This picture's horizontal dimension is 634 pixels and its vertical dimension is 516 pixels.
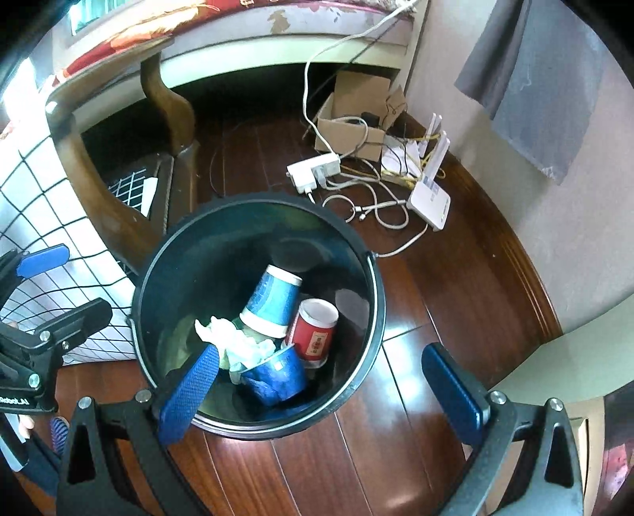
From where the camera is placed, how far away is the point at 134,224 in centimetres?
22.2

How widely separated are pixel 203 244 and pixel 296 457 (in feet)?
1.196

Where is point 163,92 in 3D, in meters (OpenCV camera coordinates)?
(-0.382, -0.441, 0.373)

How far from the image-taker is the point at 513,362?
0.408m

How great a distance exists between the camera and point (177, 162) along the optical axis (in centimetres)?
52.3

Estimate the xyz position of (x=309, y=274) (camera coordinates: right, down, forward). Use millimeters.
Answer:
(-15, 1, 339)

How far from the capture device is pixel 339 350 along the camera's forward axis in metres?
0.303

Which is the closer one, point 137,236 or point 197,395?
point 197,395

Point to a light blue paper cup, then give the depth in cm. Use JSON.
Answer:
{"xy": [272, 302], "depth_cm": 31.5}

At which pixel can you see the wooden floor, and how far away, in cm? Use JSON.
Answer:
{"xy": [396, 437], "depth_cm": 34.9}

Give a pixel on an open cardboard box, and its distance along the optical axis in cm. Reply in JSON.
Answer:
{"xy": [353, 127], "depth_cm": 58.3}

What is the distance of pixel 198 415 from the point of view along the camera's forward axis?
148 millimetres

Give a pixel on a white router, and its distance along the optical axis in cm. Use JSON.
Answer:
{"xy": [430, 201], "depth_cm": 55.6}

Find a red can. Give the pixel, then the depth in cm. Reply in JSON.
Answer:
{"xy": [315, 332], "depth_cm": 29.9}

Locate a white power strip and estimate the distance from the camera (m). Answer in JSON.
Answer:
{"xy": [315, 171], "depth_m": 0.562}

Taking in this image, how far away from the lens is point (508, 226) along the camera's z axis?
502mm

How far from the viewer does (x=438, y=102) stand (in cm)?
57.2

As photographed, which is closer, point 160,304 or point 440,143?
point 160,304

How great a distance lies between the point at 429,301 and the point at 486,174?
41.7 cm

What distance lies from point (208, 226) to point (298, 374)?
0.200m

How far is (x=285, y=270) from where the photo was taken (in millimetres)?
348

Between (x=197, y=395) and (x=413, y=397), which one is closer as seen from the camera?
(x=197, y=395)

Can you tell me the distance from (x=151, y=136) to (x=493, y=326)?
3.404ft
